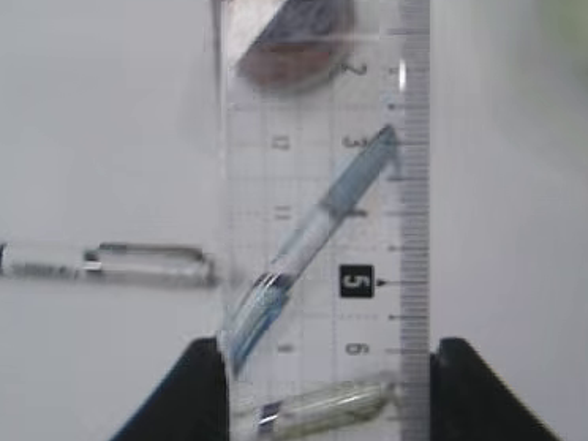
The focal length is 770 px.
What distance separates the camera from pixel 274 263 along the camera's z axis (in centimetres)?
11.7

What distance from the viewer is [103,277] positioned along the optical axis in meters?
0.335

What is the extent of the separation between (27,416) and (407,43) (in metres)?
0.260

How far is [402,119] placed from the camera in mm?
112

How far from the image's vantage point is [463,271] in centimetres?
33.3

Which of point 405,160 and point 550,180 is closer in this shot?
point 405,160

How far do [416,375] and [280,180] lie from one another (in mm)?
35

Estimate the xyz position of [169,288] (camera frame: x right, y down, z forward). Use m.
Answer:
(-0.052, 0.029, 0.332)

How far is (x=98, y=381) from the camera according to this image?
321 millimetres

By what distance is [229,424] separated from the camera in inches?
4.59

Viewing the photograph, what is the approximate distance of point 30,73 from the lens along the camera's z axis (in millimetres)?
369

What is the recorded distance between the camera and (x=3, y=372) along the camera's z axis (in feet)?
1.063

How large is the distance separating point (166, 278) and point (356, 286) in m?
0.227

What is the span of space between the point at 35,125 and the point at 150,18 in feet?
0.245

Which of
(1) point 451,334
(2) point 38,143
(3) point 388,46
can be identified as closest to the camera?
(3) point 388,46

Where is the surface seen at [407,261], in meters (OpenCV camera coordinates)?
(0.017, 0.006, 0.114)

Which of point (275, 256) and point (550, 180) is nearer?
point (275, 256)

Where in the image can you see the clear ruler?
(329,87)
